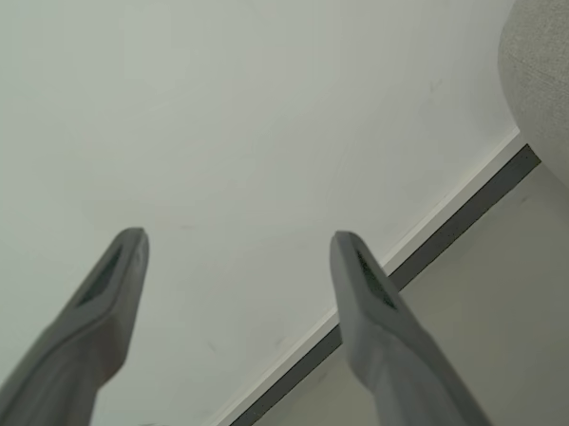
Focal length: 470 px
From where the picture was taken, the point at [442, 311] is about 73.8 centimetres away.
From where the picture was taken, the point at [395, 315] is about 8.5 centimetres away.
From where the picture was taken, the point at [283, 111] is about 63.8 centimetres away.
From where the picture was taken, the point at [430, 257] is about 79.1 centimetres away.
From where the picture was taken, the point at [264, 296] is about 80.6 centimetres away.
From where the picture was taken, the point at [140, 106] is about 61.3 centimetres away.
